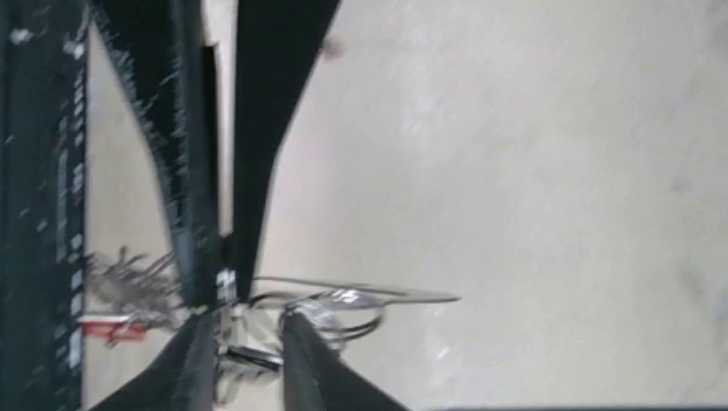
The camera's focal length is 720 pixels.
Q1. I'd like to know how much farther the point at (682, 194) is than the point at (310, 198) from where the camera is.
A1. 0.070 metres

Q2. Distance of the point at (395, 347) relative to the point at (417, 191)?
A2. 0.092 metres

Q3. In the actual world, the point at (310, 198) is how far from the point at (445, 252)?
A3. 0.087 metres

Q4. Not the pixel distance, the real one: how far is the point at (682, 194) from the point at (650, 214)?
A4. 0.027 metres

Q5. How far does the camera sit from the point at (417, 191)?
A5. 0.441 metres

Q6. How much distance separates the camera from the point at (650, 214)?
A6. 0.484 metres

